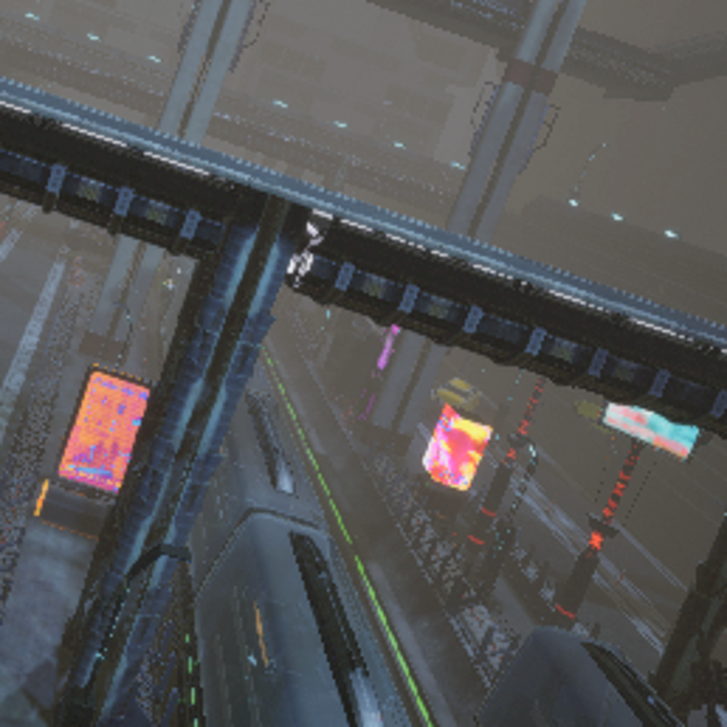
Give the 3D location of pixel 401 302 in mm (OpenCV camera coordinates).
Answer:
(607, -1291, 18065)

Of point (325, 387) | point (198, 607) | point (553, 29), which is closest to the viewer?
point (198, 607)

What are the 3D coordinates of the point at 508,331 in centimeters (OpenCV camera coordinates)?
(265, -81, 1891)

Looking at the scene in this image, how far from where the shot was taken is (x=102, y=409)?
30313 millimetres

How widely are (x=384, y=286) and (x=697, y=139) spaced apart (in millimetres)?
67501

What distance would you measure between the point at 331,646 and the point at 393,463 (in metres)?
25.3

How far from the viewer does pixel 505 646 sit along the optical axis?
30752mm

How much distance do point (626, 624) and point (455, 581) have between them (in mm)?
9100

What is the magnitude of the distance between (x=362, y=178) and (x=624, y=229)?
1908 cm

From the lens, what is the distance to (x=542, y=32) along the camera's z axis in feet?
134

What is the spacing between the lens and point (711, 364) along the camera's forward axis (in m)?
19.9

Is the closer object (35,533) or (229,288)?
(229,288)

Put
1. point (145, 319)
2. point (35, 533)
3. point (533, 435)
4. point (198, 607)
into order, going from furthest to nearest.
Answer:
point (533, 435) > point (145, 319) > point (35, 533) > point (198, 607)

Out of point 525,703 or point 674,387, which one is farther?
point 525,703

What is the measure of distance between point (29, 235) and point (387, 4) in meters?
29.4

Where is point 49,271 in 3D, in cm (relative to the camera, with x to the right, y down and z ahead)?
(-1867, -538, 5116)

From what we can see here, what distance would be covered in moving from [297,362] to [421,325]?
3789 centimetres

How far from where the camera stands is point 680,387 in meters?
20.2

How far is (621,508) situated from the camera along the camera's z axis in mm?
51205

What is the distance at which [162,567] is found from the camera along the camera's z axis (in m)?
18.8

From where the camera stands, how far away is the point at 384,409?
44.8m

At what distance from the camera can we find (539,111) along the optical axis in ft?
137
